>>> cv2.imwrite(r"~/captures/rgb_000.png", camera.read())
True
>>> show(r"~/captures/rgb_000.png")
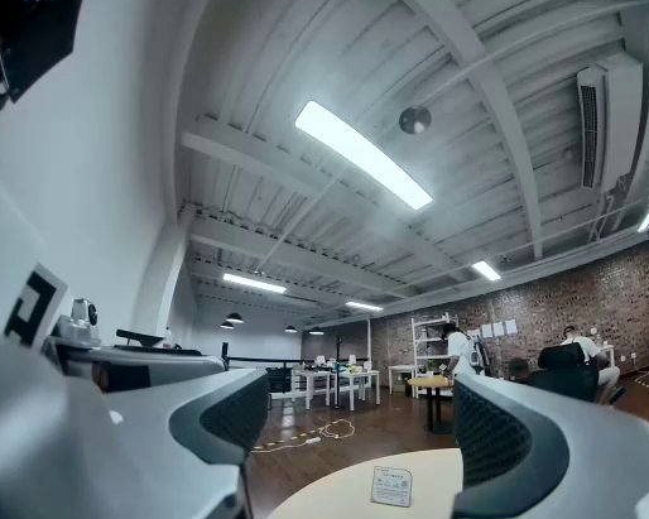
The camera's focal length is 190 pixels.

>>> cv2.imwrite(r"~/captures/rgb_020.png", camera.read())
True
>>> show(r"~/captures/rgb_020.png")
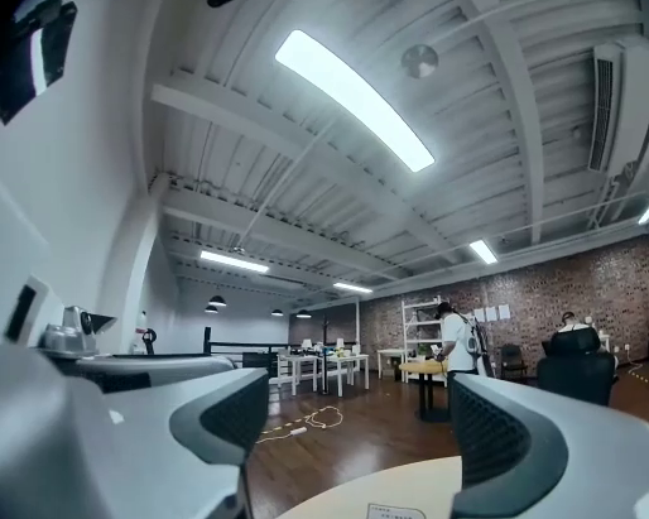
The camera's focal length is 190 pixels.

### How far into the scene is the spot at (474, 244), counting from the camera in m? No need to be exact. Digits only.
2.1

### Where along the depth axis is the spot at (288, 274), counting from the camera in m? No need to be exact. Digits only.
4.9

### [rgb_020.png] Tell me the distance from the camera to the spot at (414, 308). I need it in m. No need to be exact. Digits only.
4.1

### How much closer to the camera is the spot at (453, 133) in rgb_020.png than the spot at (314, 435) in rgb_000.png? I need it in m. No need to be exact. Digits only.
0.6

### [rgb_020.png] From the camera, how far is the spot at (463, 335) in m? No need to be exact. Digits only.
1.5

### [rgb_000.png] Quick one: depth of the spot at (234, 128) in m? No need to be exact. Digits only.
1.5

